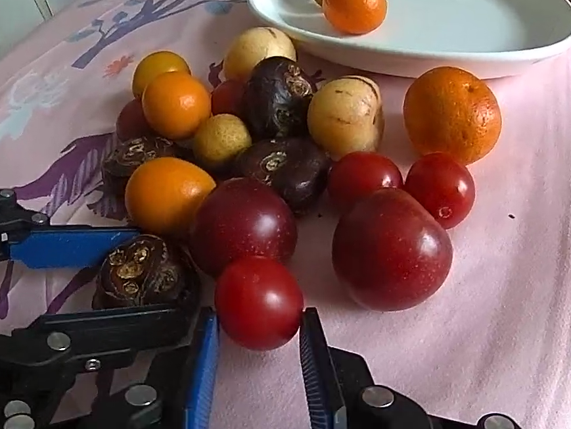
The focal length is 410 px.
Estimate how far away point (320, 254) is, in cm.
15.9
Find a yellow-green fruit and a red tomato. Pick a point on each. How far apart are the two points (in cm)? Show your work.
Yellow-green fruit: at (221, 138), depth ≈ 18.6 cm
Red tomato: at (257, 293), depth ≈ 11.3 cm
Gap in the image plane ≈ 6.1 cm
Depth gap = 18.6 - 11.3 = 7.3 cm
Total distance = sqrt(gap in the image plane^2 + depth gap^2) = sqrt(6.1^2 + 7.3^2) = 9.5 cm
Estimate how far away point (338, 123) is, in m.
0.17
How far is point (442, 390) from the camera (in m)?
0.11
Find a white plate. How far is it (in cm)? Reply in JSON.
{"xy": [476, 14], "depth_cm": 26.2}
